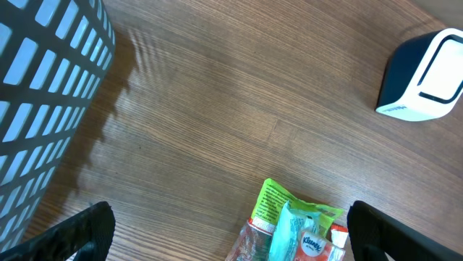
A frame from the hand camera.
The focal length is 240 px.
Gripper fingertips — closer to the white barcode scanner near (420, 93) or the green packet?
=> green packet
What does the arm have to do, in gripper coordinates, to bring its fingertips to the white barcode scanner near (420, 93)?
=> right by 26.8 cm, down by 2.6 cm, forward by 25.0 cm
